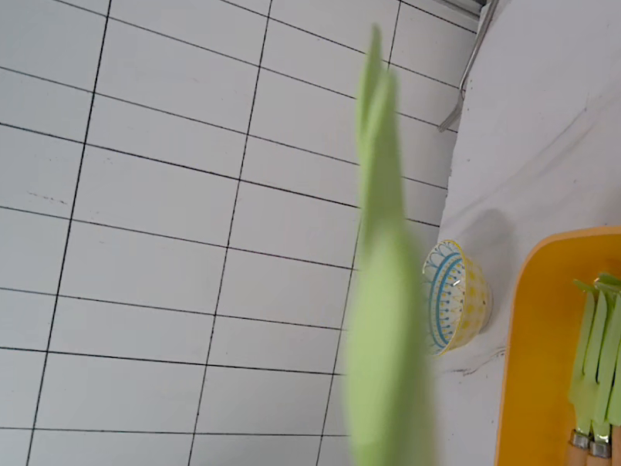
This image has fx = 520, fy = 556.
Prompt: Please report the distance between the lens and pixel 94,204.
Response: ~659mm

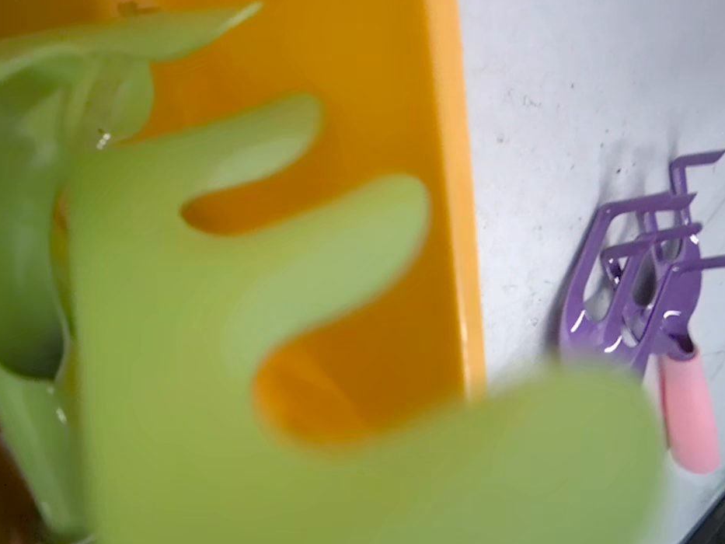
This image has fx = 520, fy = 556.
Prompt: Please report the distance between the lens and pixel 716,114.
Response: ~282mm

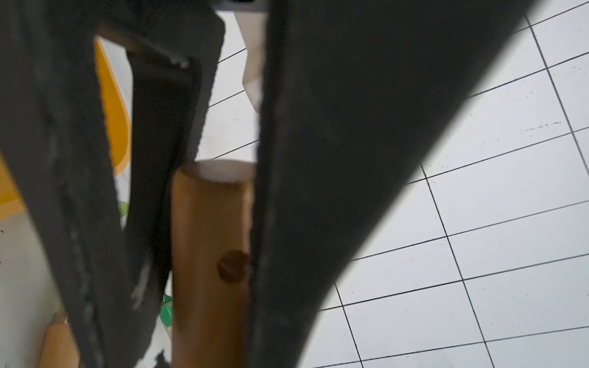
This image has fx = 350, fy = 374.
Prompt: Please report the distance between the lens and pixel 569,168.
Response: ~511mm

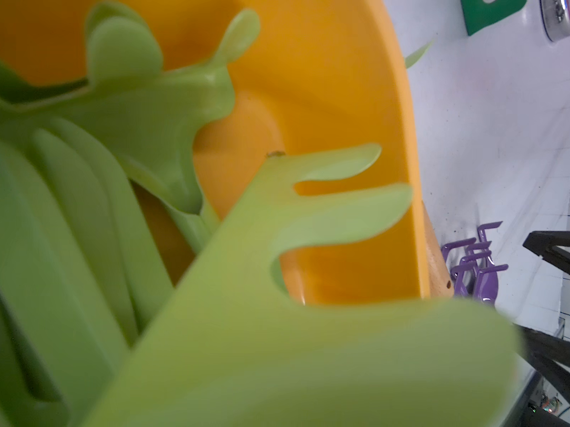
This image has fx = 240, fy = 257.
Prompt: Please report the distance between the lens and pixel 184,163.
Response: ~81mm

